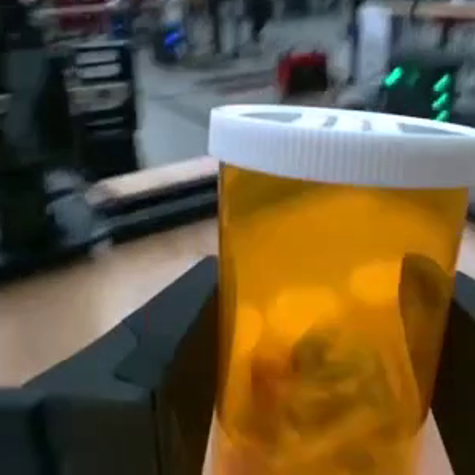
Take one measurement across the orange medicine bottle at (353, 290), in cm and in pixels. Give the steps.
True span: about 3.7 cm
Edge pixels: (220, 289), (453, 291)
Span in the image = sqrt((453 - 220)^2 + (291 - 289)^2) = 233 px
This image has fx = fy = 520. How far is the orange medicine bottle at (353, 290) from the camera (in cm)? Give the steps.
Depth = focal length * true span / span in the image = 520 * 3.7 / 233 = 8.3 cm
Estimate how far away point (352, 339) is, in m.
0.077
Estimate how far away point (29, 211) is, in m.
0.460
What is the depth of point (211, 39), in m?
5.045
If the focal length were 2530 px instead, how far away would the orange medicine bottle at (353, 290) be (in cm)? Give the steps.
Depth = focal length * true span / span in the image = 2530 * 3.7 / 233 = 40.2 cm
